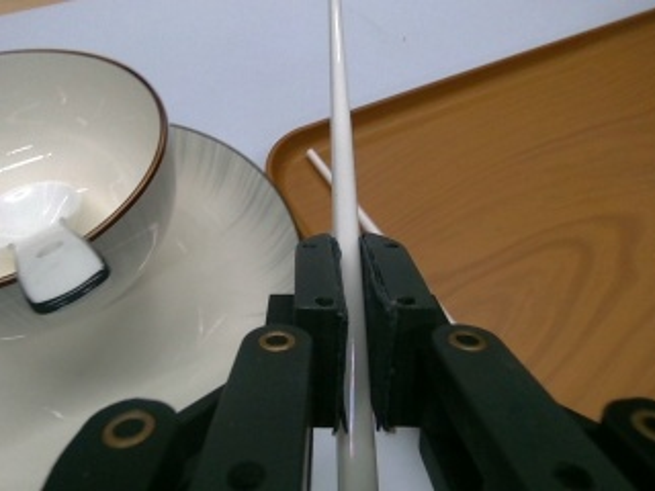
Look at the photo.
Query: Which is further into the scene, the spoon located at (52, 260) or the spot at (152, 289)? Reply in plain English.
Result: The spot at (152, 289) is farther.
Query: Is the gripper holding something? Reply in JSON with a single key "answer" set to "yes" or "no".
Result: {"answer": "yes"}
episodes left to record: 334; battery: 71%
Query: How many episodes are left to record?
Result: There are 334 episodes left to record.
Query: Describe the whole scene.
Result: A black gripper reaches in from the bottom and holds a long, thin white stick upright in the view. On the left, a cream bowl with a brown rim and a white spoon in it sits on a pale plate. On the right is a brown wood-grain tray, with another thin white stick partly hidden behind the gripper.
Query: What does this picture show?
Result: A black gripper holds a thin white stick, with a bowl, a plate and a brown tray on a pale surface around it.
